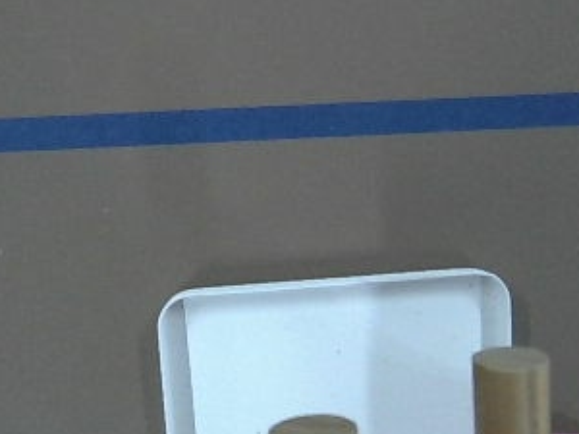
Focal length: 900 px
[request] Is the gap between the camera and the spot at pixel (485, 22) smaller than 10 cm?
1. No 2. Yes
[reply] 1. No
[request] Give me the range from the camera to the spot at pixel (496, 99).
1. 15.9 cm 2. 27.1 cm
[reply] 2. 27.1 cm
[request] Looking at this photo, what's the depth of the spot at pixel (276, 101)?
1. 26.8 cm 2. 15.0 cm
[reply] 1. 26.8 cm
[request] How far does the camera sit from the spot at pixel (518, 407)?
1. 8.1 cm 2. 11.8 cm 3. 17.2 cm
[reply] 3. 17.2 cm
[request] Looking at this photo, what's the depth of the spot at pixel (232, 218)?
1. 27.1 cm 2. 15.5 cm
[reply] 1. 27.1 cm
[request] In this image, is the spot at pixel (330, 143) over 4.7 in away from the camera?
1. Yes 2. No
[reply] 1. Yes
